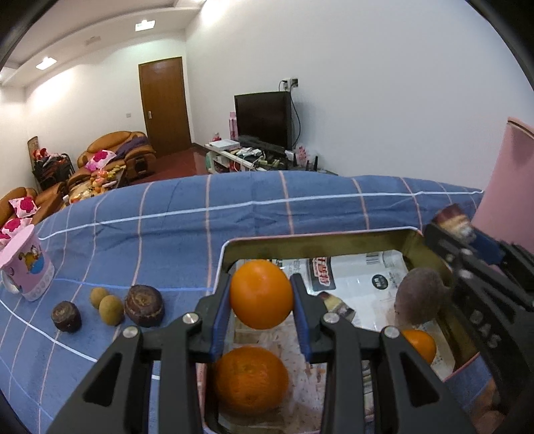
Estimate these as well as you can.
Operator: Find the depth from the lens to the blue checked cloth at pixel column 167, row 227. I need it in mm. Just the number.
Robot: 219
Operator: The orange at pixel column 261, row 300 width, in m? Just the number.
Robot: 0.037
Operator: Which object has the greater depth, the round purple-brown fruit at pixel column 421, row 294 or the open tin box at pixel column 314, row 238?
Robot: open tin box
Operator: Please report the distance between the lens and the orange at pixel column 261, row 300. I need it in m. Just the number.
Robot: 0.096
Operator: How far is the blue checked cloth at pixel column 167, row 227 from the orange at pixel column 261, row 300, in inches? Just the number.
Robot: 6.6
